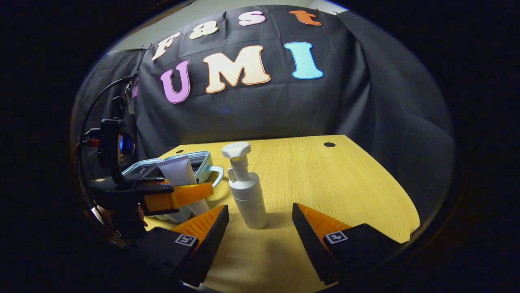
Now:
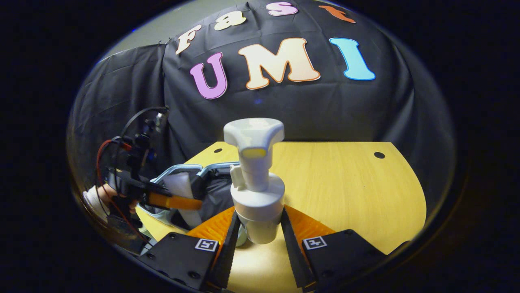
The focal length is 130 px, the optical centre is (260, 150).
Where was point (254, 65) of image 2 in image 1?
[214, 72]
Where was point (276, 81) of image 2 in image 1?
[231, 85]
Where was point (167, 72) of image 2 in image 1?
[141, 77]
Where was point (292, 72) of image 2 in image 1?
[246, 76]
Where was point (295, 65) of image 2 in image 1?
[249, 70]
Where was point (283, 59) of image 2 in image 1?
[240, 65]
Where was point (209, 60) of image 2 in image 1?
[177, 67]
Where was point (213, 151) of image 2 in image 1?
[175, 152]
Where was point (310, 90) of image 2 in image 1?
[260, 91]
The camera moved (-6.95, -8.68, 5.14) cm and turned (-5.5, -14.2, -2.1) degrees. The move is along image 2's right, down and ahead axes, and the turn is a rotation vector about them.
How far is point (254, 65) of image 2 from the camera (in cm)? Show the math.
Same point in image 1: (214, 72)
Lens distortion: too large to triangulate
Depth: about 54.8 cm
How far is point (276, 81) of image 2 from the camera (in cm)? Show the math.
Same point in image 1: (231, 85)
Lens distortion: too large to triangulate
Depth: about 54.9 cm
